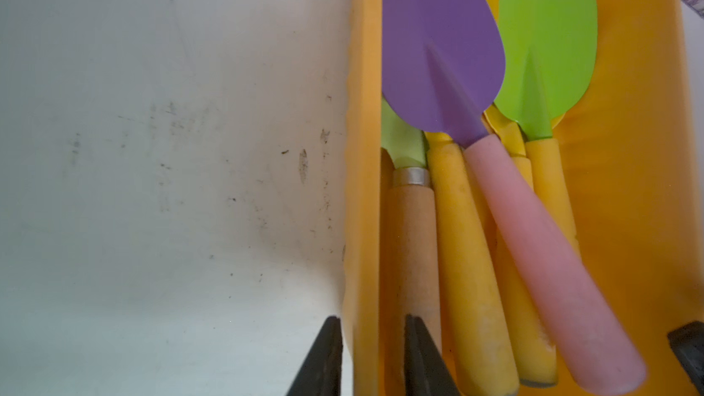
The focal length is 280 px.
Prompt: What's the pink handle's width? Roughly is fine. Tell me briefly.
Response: It's about 0.02 m across.

